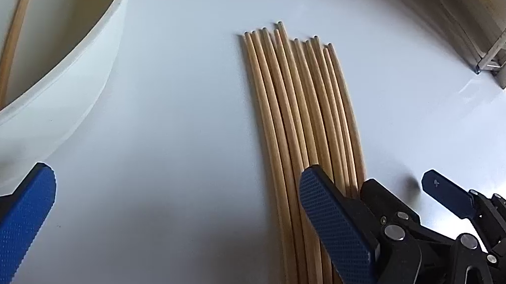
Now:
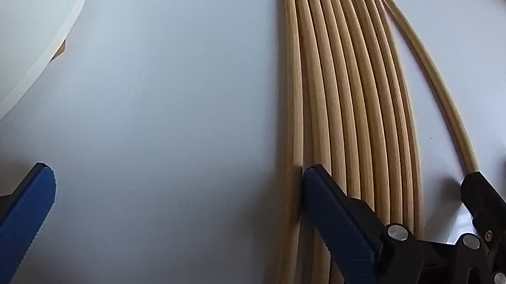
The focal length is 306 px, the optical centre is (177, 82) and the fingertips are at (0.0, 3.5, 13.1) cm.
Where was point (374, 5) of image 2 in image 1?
[324, 60]
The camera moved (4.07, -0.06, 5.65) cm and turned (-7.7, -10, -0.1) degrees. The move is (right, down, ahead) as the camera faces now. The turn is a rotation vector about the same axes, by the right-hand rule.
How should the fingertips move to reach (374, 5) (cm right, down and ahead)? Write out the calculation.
Same point in image 1: (324, 60)
Lens distortion: too large to triangulate
Estimated depth ≈ 15.5 cm
Right of the camera ≈ 12.0 cm
Down from the camera ≈ -4.7 cm
From the fingertips = (right, down, depth) - fingertips = (12.0, -4.7, 15.5) - (0.0, 3.5, 13.1) = (12.0, -8.2, 2.4) cm
If I closed now, would that point be between the fingertips? no
